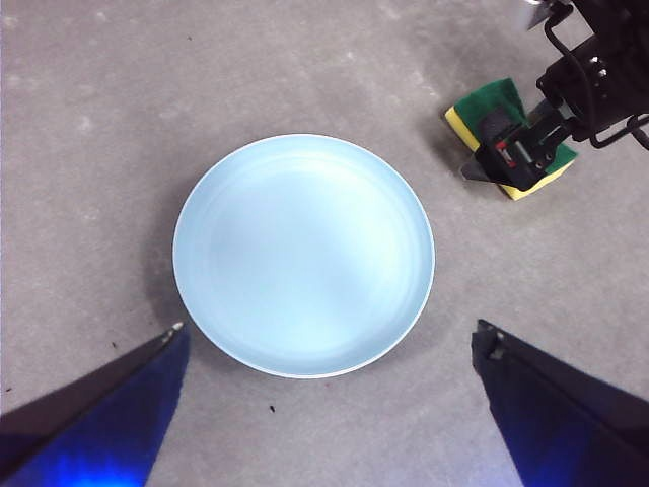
In a left-right mirrored copy of this photo, which side shows the sponge, left or right?
a. right
b. left
=> b
If the camera were level and pointing due north, would the sponge be toward the west or east?
a. east
b. west
=> a
